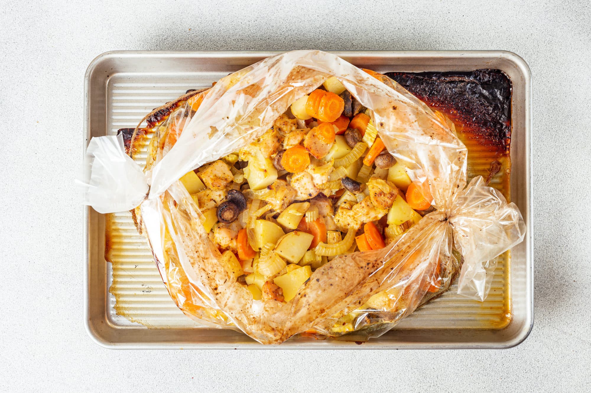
So how far is the diced potato chunk at pixel (x=259, y=170) from the rimmed baking tray at pixel (x=140, y=273)? Answer: 17.5 cm.
Say which is more distant from the camera: the rimmed baking tray at pixel (x=140, y=273) or the clear plastic oven bag at pixel (x=341, y=278). Answer: The rimmed baking tray.
Could you estimate how far the diced potato chunk at pixel (x=259, y=170) is from the camera? Answer: 38.4 cm.
Estimate the real-world distance between the clear plastic oven bag at pixel (x=341, y=278) and point (x=57, y=327). Answer: 32.8 cm.
For the log: distance between point (x=420, y=284) and point (x=454, y=68)? Answer: 21.8 cm.
Quick one: depth of point (x=48, y=326)? Answer: 46.9 cm.
Please tell me whether point (x=57, y=327) or point (x=420, y=284) is farther from the camera. Answer: Point (x=57, y=327).
